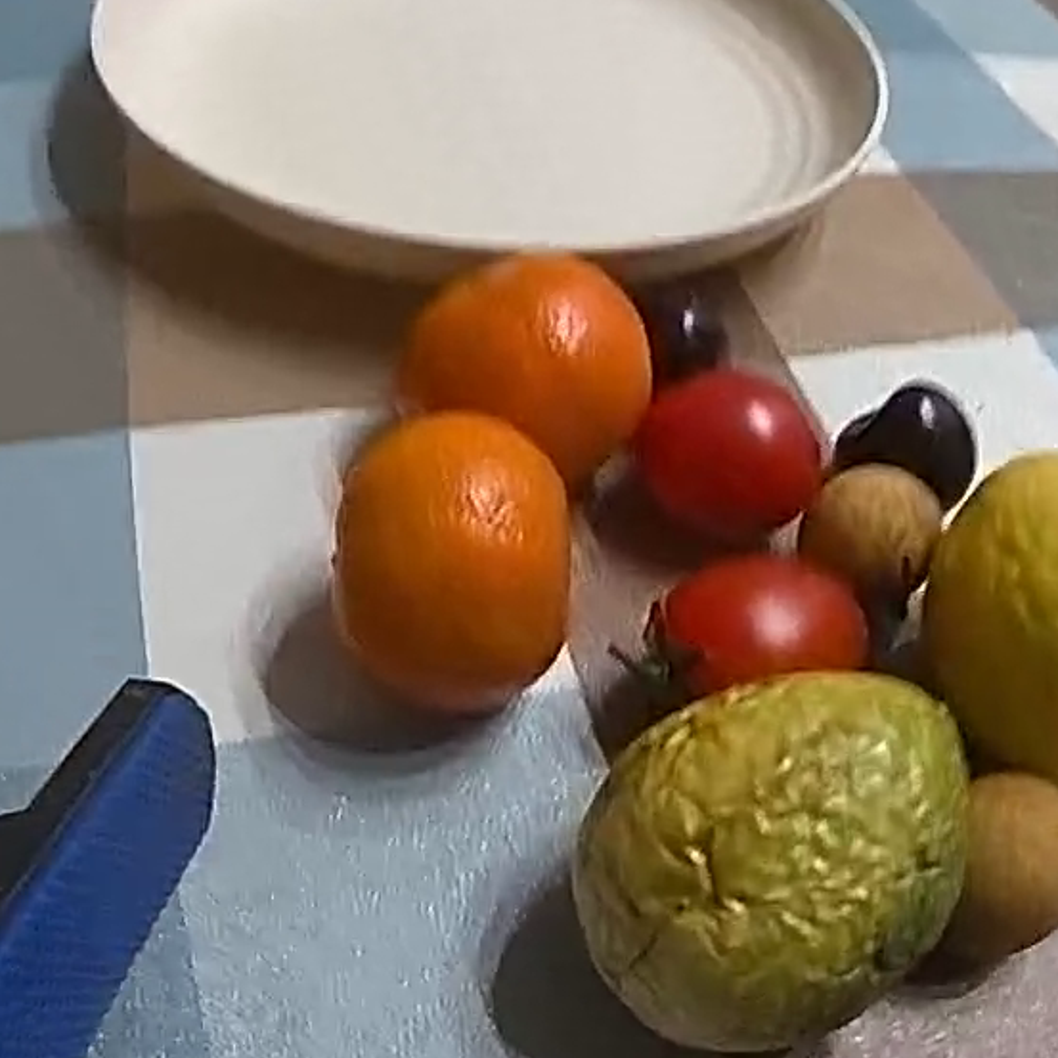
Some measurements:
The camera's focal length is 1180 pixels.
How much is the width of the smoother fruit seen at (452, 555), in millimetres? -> 32 mm
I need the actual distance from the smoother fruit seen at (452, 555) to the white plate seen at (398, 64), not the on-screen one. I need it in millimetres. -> About 185 mm apart.
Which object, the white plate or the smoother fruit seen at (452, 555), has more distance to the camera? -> The white plate, it's more distant.
